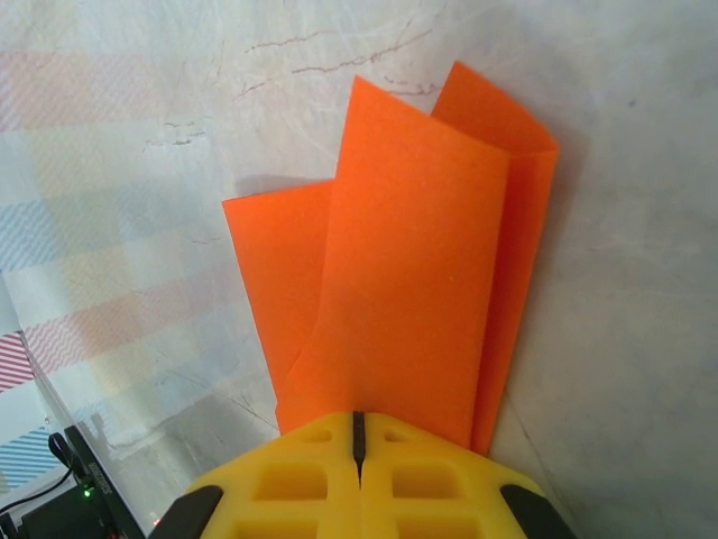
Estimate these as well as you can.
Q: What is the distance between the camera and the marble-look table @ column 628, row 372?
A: Close to 5.3 centimetres.
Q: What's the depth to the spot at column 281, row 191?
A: 8.5 centimetres, roughly.
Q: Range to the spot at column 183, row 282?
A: 14.1 centimetres, roughly.
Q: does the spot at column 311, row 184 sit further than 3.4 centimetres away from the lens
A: yes
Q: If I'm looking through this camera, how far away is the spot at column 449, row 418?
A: 7.3 centimetres.
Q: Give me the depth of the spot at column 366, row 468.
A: I'd say 6.7 centimetres.
